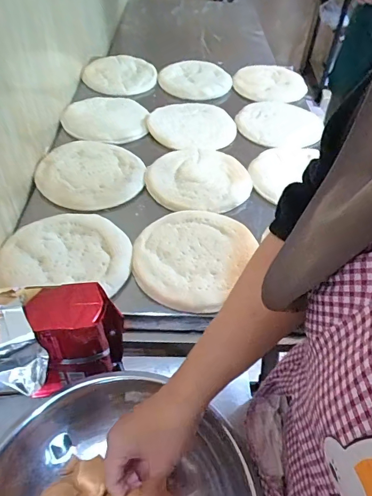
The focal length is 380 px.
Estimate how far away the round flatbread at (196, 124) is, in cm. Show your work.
Endpoints: (146, 126), (236, 126)
Actual span ~ 21.1 cm
Apparent span = 236 - 146 = 90 px
Distance = focal length * actual span / apparent span = 380 * 21.1 / 90 = 89.1 cm
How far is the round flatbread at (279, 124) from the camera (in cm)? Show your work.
Endpoints: (234, 121), (323, 128)
Actual span ~ 21.5 cm
Apparent span = sqrt((323 - 234)**2 + (128 - 121)**2) = 89 px
Distance = focal length * actual span / apparent span = 380 * 21.5 / 89 = 91.8 cm
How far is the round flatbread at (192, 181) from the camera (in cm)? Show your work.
Endpoints: (144, 177), (252, 184)
Actual span ~ 21.2 cm
Apparent span = sqrt((252 - 144)**2 + (184 - 177)**2) = 108 px
Distance = focal length * actual span / apparent span = 380 * 21.2 / 108 = 74.6 cm
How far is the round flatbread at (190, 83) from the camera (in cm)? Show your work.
Endpoints: (157, 80), (232, 80)
Actual span ~ 20.9 cm
Apparent span = 232 - 157 = 75 px
Distance = focal length * actual span / apparent span = 380 * 20.9 / 75 = 105.9 cm
